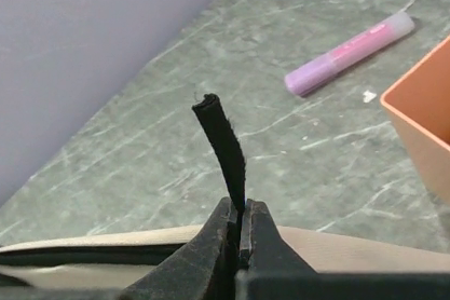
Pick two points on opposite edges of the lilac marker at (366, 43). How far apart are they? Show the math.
Real size ≈ 11.7 cm
Edges: (289, 89), (410, 18)
Apparent size = sqrt((410 - 289)^2 + (89 - 18)^2) = 140 px
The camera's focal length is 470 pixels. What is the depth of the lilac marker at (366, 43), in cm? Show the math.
Depth = focal length * real size / apparent size = 470 * 11.7 / 140 = 39.3 cm
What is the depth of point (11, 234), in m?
0.537
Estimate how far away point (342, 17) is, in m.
0.455
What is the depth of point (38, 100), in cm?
57.8
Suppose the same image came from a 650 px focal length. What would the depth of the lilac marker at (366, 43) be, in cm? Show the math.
Depth = focal length * real size / apparent size = 650 * 11.7 / 140 = 54.3 cm
